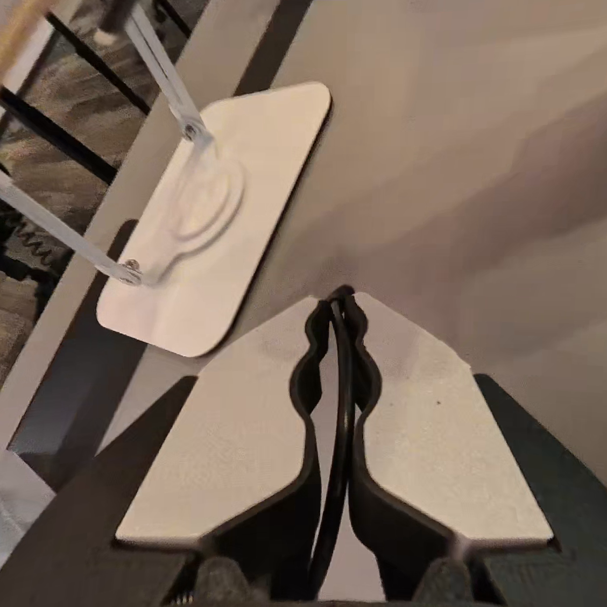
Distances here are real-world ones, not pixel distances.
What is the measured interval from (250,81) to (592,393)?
14.85 inches

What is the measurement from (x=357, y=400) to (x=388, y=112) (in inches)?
9.42

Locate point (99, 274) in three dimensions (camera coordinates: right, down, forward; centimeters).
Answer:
(-18.2, -2.4, 41.7)

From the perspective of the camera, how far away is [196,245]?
0.33 m

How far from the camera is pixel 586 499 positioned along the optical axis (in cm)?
6.2

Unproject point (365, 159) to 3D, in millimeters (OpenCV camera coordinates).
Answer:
(42, -91, 284)

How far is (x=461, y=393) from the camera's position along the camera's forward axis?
8.5 centimetres

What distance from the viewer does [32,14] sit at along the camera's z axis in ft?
0.73

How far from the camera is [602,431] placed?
0.15 m

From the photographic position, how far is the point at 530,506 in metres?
0.06

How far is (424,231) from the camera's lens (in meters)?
0.23

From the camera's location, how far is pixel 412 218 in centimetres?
24.2

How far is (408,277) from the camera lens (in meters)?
0.23

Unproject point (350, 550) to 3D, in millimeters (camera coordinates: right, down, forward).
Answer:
(21, 109, 181)
